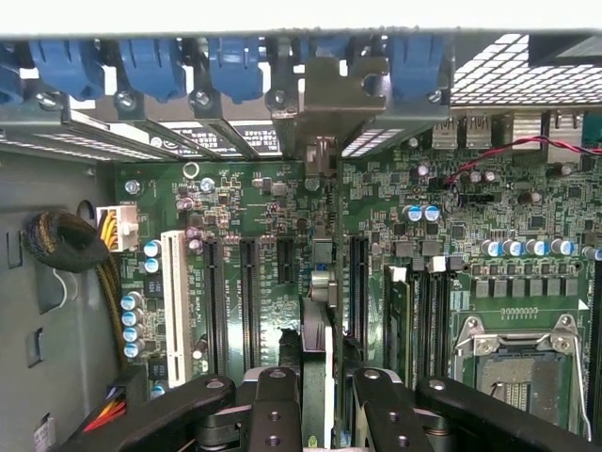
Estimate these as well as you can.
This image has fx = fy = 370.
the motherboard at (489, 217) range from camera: 0.210 meters
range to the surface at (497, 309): 0.214 meters
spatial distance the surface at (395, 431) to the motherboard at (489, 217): 0.167 meters
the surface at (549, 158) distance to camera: 0.178 meters
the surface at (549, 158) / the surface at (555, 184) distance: 0.039 meters
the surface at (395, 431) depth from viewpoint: 0.076 meters
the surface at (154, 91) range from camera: 0.088 meters
